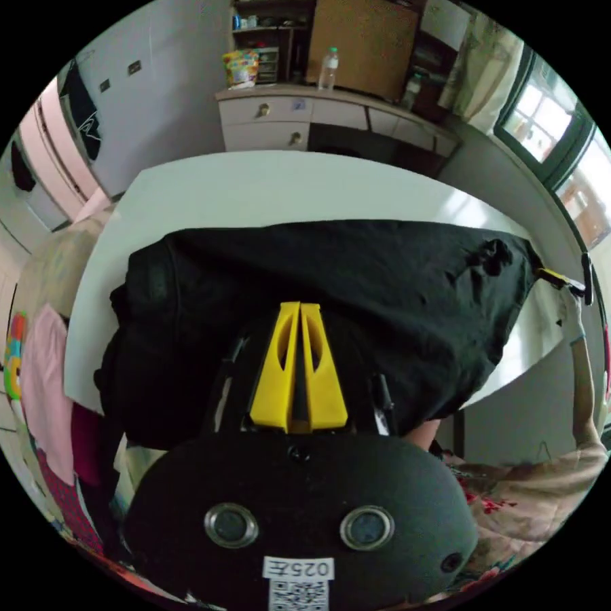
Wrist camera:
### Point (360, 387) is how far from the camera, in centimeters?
6.9 centimeters, roughly.

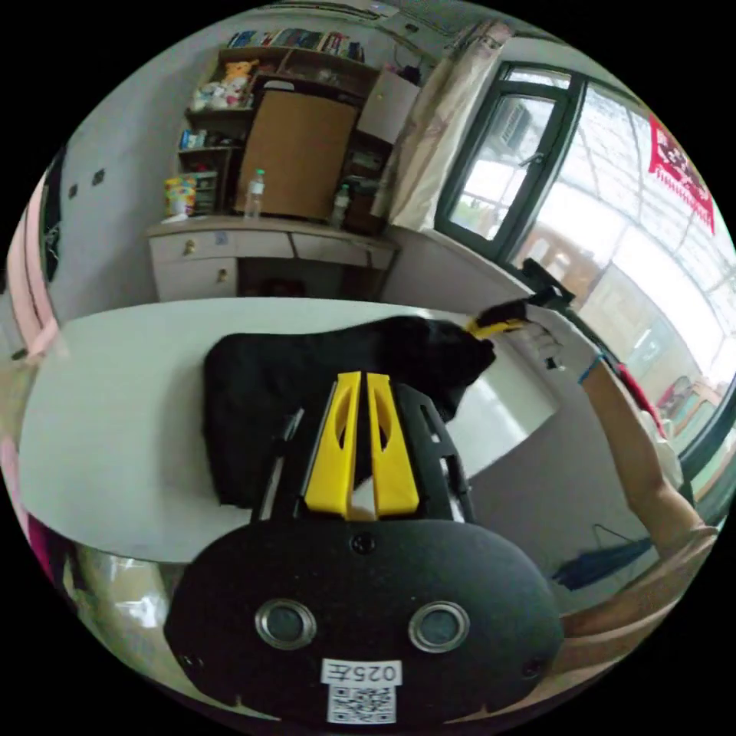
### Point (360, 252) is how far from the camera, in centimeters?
129.6 centimeters, roughly.

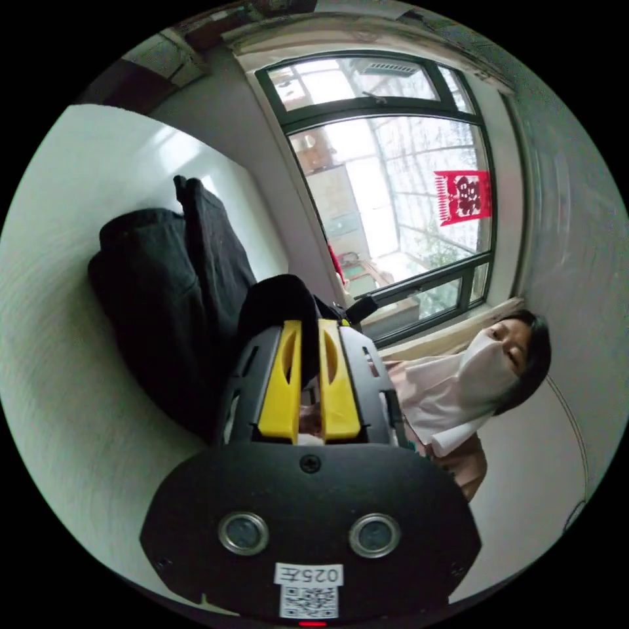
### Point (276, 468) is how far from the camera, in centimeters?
4.4 centimeters, roughly.

